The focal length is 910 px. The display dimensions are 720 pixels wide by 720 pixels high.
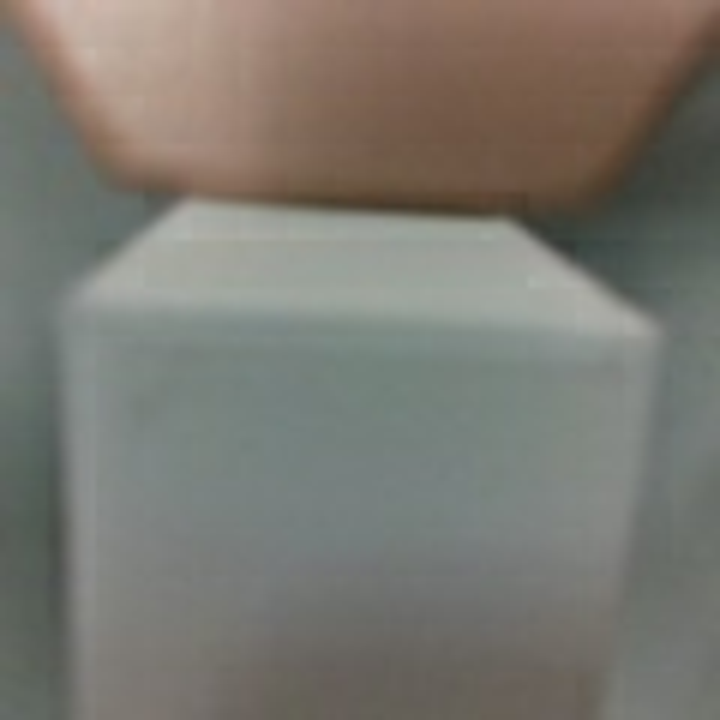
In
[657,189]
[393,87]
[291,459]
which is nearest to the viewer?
[291,459]

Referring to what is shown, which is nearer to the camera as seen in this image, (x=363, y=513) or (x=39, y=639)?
(x=363, y=513)

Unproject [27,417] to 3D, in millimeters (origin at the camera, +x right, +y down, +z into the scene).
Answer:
(-28, 2, 72)

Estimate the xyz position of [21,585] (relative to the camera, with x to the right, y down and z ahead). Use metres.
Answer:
(-0.030, 0.016, 0.076)

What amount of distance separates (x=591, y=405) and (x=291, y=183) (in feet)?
0.091

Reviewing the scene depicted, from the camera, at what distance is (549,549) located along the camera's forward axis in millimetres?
31

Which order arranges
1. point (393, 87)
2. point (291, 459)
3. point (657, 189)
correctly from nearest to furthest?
point (291, 459)
point (393, 87)
point (657, 189)

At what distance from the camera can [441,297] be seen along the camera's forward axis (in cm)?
3.1

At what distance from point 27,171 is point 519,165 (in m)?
0.038

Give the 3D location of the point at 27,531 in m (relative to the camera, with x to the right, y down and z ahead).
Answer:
(-0.029, 0.012, 0.075)

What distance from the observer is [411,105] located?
0.050 m

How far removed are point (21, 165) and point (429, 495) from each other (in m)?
0.051

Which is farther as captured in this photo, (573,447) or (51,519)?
(51,519)

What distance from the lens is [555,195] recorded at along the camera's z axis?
0.172 feet

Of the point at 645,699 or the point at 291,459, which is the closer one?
the point at 291,459

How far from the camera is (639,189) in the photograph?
0.232 ft

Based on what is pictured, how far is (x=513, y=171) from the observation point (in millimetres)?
51

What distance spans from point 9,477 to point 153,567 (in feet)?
0.159

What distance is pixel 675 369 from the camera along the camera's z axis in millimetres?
75

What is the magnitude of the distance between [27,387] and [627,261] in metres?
0.048

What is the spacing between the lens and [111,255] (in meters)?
0.069

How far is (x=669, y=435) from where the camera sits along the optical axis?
7.6 cm

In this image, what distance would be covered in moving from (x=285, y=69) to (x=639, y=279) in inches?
1.41
